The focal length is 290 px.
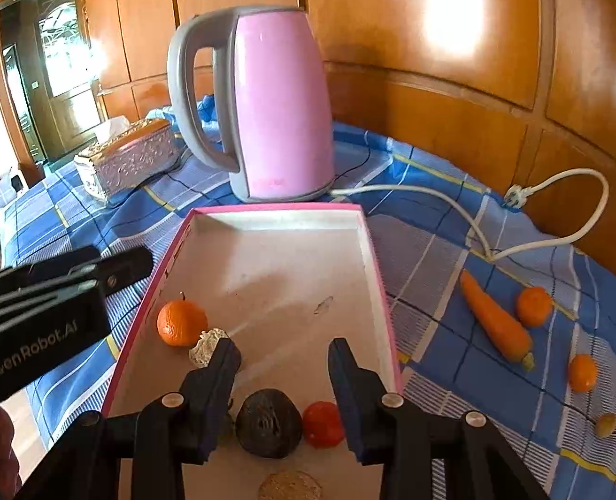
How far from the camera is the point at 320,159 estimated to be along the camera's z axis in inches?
13.03

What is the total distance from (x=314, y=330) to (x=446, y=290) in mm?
135

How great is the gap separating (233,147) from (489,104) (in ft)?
1.150

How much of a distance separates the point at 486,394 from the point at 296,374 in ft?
0.505

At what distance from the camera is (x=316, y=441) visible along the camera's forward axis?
14.1cm

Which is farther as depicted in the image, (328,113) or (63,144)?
(63,144)

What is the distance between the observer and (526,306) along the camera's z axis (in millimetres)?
215

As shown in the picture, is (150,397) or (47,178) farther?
(47,178)

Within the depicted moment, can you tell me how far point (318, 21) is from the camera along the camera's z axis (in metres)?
0.371

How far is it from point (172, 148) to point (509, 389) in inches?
22.70

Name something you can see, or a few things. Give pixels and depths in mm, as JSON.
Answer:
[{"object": "flat tan disc", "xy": [290, 498], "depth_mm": 106}, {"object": "blue checked cloth", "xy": [452, 269], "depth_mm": 270}, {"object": "small red fruit", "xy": [323, 424], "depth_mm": 143}, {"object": "pink kettle", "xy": [274, 105], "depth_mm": 271}, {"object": "carrot", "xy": [495, 323], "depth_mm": 207}, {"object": "dark round fruit", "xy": [269, 429], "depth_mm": 134}]

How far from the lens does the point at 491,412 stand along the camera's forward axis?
16.4 centimetres

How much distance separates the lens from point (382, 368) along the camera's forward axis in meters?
0.183

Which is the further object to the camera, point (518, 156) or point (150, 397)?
point (518, 156)

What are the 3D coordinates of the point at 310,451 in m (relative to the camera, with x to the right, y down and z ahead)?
(0.004, 0.124, 0.147)

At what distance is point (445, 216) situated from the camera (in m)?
0.324

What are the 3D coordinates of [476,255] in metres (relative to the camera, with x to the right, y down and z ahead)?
(0.184, 0.004, 0.275)

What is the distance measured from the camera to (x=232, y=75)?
0.247 m
